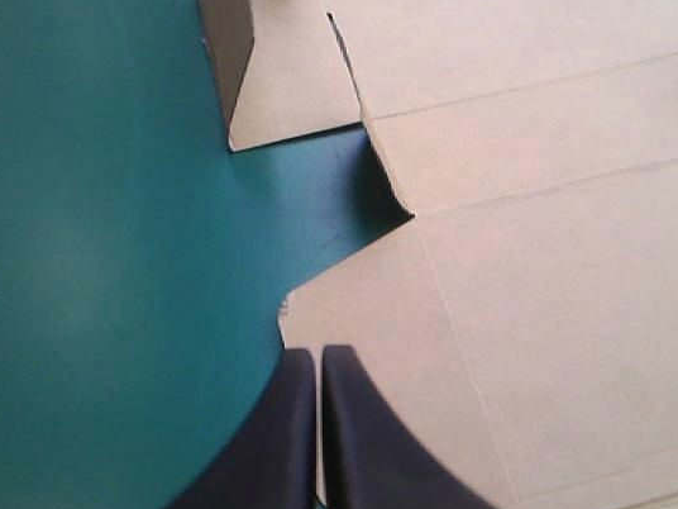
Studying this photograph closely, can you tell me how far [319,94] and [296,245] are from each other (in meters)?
0.130

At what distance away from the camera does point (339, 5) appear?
19.97 inches

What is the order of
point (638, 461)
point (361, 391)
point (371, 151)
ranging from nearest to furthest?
point (361, 391), point (638, 461), point (371, 151)

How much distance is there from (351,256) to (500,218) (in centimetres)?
9.9

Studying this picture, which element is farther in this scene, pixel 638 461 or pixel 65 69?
pixel 65 69

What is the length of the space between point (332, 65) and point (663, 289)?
0.275 m

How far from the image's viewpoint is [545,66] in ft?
1.530

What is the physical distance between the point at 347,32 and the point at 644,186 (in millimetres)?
245

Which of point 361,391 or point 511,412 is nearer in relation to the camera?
point 361,391

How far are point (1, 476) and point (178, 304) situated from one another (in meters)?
0.131

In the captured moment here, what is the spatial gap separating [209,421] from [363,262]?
13.2cm

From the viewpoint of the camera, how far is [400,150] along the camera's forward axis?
435 millimetres

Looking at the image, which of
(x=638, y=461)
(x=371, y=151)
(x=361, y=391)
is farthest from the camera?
(x=371, y=151)

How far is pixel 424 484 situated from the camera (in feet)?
0.244

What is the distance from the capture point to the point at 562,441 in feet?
1.132

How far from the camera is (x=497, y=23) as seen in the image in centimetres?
49.0

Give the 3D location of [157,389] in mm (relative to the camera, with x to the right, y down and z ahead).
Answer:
(-105, 78, 363)

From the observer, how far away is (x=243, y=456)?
0.080 meters

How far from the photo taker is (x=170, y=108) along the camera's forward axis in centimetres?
46.2

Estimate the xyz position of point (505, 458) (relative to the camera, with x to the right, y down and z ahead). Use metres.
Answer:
(0.087, 0.108, 0.342)

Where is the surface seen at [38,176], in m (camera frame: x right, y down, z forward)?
(-0.212, -0.055, 0.435)

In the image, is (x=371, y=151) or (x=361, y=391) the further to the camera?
(x=371, y=151)

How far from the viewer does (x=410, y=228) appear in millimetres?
405
